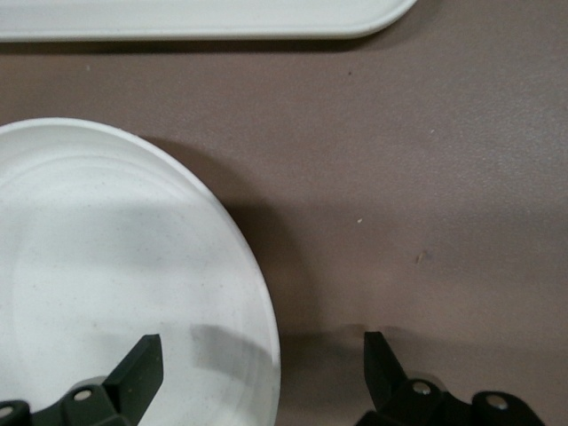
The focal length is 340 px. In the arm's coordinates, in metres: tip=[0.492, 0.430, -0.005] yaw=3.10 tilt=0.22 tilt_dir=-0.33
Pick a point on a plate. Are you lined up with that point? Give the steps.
Plate: pixel (121, 250)
Spot straight below the gripper: (263, 339)
Gap right in the image: about -0.073 m
Gap up in the image: about 0.042 m
Image right, in the arm's axes = (cos(yaw), sin(yaw)) = (cos(3.10), sin(3.10)) = (-0.999, 0.042)
Image up, in the arm's axes = (-sin(yaw), cos(yaw)) = (-0.042, -0.999)
Move = gap right * image right + gap up * image up = -0.073 * (-0.999, 0.042) + 0.042 * (-0.042, -0.999) = (0.071, -0.045) m
Target = tip + move = (0.492, 0.430) + (0.071, -0.045) = (0.563, 0.385) m
Distance to move = sqrt(0.071^2 + (-0.045)^2) = 0.084 m
Lined up (within 0.02 m)? 0.084 >= 0.02, so no
